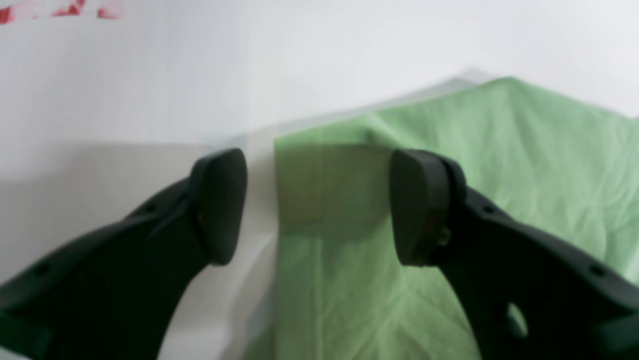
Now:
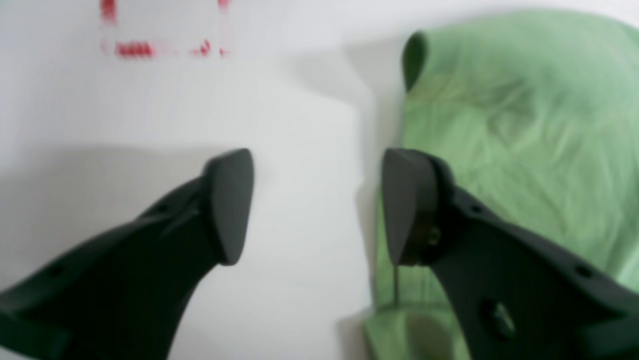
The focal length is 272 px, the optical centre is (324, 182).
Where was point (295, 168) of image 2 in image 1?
hidden
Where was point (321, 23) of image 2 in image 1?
out of view
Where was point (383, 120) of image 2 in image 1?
[347, 125]
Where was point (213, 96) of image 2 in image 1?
[82, 62]
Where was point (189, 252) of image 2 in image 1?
on the gripper
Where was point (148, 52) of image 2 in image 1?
out of view
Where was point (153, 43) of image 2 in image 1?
out of view
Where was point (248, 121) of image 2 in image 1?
[141, 108]
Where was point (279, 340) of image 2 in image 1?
out of view
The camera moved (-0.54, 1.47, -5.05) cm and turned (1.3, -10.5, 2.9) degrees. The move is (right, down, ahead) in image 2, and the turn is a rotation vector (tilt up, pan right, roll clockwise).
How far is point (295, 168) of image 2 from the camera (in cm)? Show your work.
Match in image 1: hidden, so can't triangulate
Estimated depth ≈ 16.8 cm
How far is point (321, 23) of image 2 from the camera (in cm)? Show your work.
Match in image 1: out of view, so can't triangulate
Estimated depth ≈ 16.7 cm
